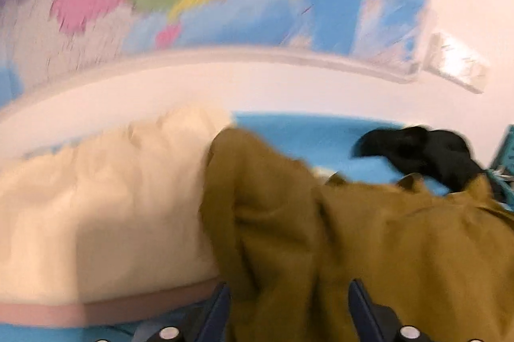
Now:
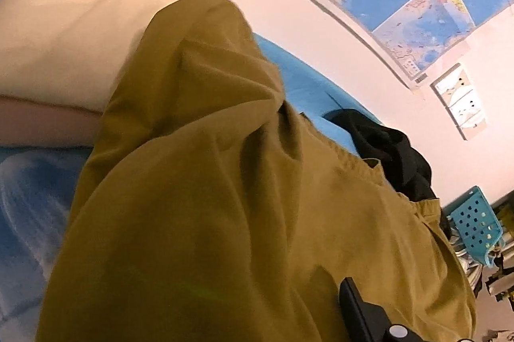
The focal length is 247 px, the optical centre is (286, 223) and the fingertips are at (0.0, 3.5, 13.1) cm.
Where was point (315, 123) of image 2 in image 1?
[350, 175]
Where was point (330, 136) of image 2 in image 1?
[367, 178]
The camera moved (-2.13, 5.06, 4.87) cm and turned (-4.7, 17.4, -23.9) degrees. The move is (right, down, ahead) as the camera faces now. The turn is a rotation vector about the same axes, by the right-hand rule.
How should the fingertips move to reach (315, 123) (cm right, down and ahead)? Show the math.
In image 1: (350, 175)
Lens distortion: too large to triangulate
Depth by eye ≈ 32.4 cm
Right of the camera ≈ 4.1 cm
Down from the camera ≈ -14.1 cm
From the fingertips = (right, down, depth) - fingertips = (4.1, -14.1, 32.4) - (0.0, 3.5, 13.1) = (4.1, -17.6, 19.3) cm
Is that point where the fingertips would close? no
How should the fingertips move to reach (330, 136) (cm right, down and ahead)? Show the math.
In image 1: (367, 178)
Lens distortion: too large to triangulate
Depth by eye ≈ 32.4 cm
Right of the camera ≈ 6.2 cm
Down from the camera ≈ -12.1 cm
From the fingertips = (right, down, depth) - fingertips = (6.2, -12.1, 32.4) - (0.0, 3.5, 13.1) = (6.2, -15.6, 19.3) cm
Is that point where the fingertips would close? no
